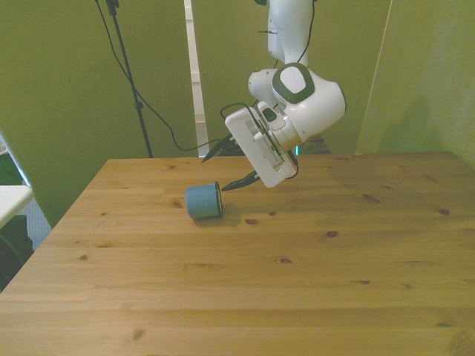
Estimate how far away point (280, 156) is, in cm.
68.0
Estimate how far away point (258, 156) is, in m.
0.681
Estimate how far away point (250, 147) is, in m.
0.674
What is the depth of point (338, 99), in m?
0.619
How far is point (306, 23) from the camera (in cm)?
73.3
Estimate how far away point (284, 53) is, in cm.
79.0
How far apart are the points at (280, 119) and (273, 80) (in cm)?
9.8
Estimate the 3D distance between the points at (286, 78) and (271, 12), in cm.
21.2
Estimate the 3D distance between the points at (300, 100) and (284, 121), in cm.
5.5
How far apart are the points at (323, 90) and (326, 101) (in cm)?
2.8
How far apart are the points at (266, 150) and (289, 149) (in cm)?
5.3
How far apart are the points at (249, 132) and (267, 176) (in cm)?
11.4
